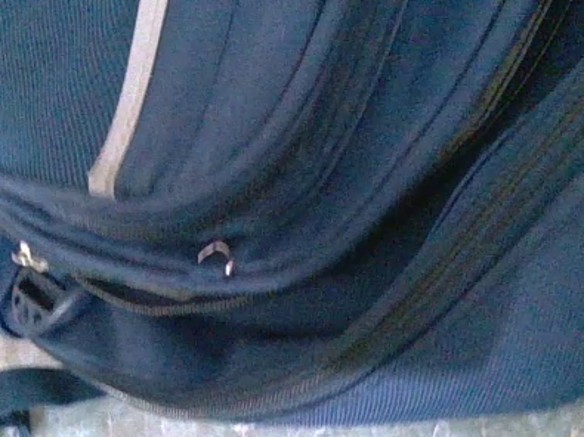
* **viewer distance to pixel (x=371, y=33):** 5 inches
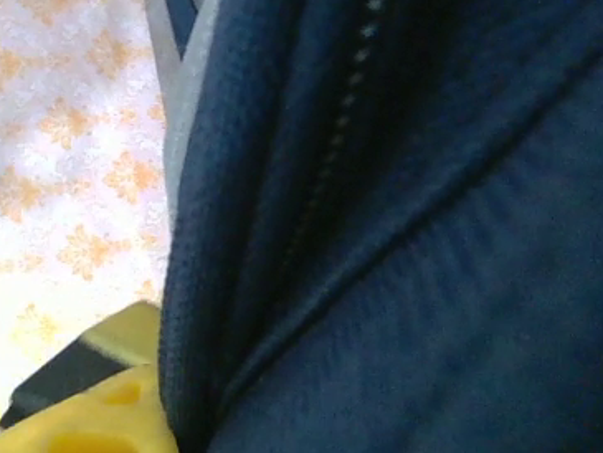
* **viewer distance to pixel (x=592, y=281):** 2 inches
